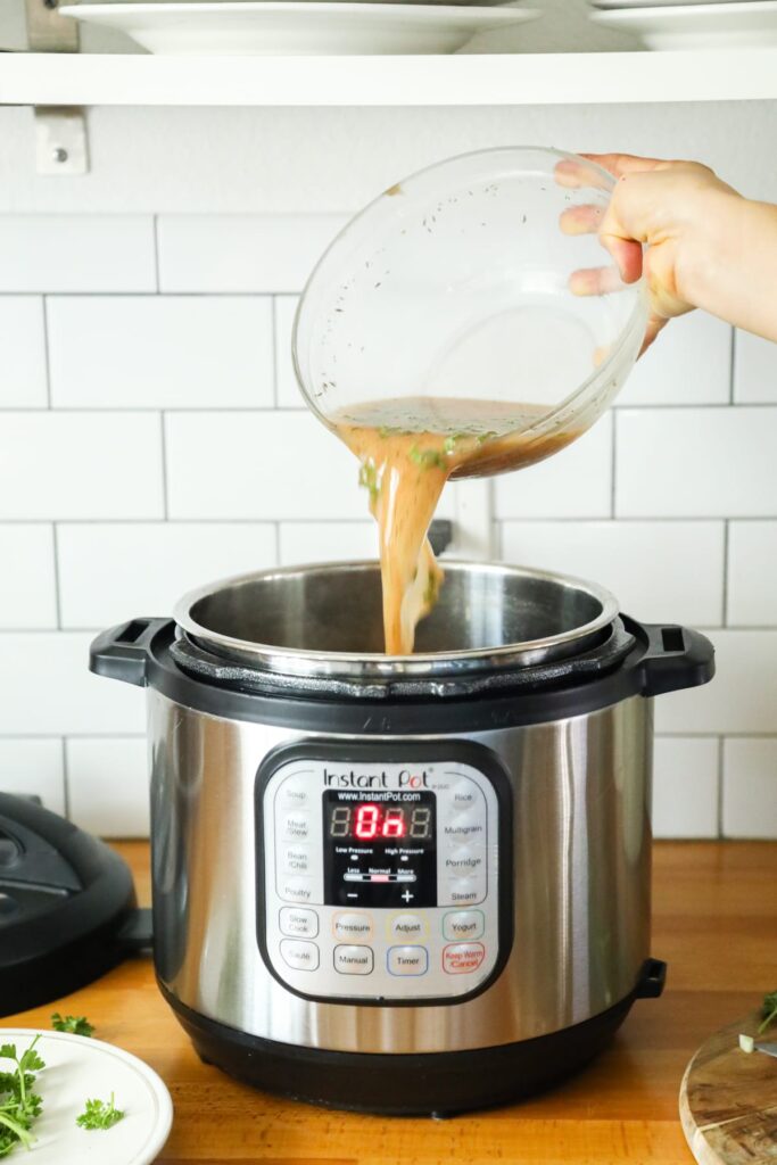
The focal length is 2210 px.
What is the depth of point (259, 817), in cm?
108.2
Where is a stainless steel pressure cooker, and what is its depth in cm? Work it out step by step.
Location: (403, 828)
Edge pixels: (356, 563), (449, 1108)
Apparent span = sqrt((449 - 356)**2 + (1108 - 563)**2) = 553 px
Physical span ~ 27.3 cm
Depth = focal length * physical span / apparent span = 2210 * 27.3 / 553 = 109.1 cm
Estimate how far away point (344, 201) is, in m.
1.413
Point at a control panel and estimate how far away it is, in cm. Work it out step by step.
Location: (381, 875)
Edge pixels: (259, 773), (493, 971)
Apparent span = sqrt((493 - 259)**2 + (971 - 773)**2) = 307 px
Physical span ~ 14.8 cm
Depth = focal length * physical span / apparent span = 2210 * 14.8 / 307 = 106.5 cm
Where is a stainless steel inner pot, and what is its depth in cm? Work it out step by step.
Location: (353, 621)
Edge pixels: (179, 621), (616, 614)
Apparent span = sqrt((616 - 179)**2 + (621 - 614)**2) = 437 px
Physical span ~ 25.5 cm
Depth = focal length * physical span / apparent span = 2210 * 25.5 / 437 = 129.0 cm
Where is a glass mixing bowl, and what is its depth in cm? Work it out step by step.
Location: (472, 294)
Edge pixels: (297, 325), (639, 283)
Apparent span = sqrt((639 - 297)**2 + (325 - 283)**2) = 345 px
Physical span ~ 19.2 cm
Depth = focal length * physical span / apparent span = 2210 * 19.2 / 345 = 123.0 cm
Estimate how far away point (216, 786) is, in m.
1.099
